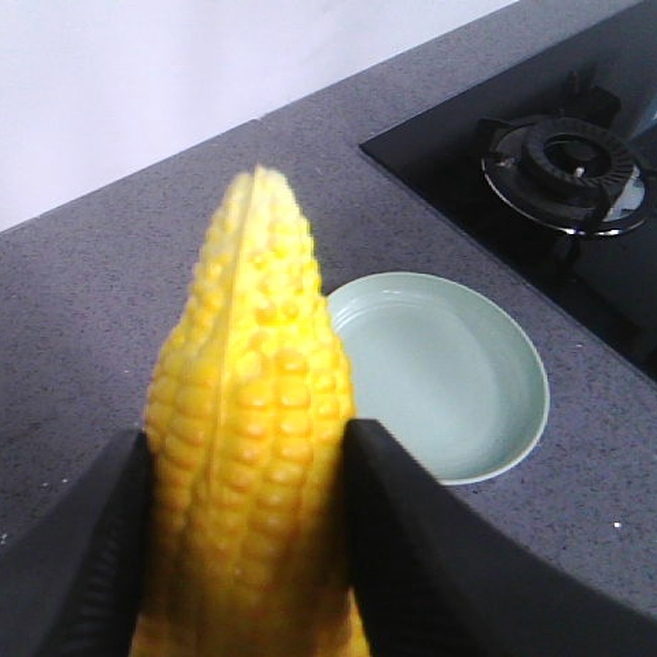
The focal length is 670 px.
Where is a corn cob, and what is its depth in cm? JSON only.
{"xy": [251, 396], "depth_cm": 10.1}
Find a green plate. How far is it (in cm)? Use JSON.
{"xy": [448, 372], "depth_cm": 55.9}
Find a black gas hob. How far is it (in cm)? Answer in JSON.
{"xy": [561, 160], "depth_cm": 69.0}
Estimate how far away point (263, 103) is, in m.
0.747
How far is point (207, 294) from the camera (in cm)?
10.8
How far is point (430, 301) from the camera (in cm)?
59.5
